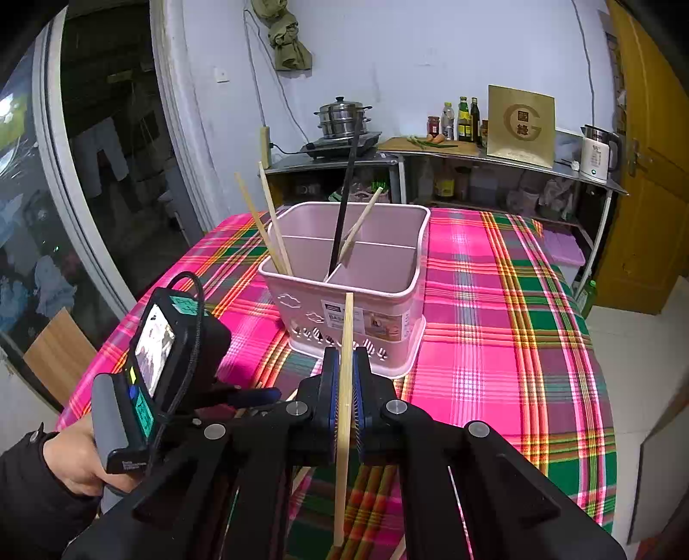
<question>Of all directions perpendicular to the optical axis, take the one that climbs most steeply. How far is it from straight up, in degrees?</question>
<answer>37</answer>
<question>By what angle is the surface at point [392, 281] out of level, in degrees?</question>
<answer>86</answer>
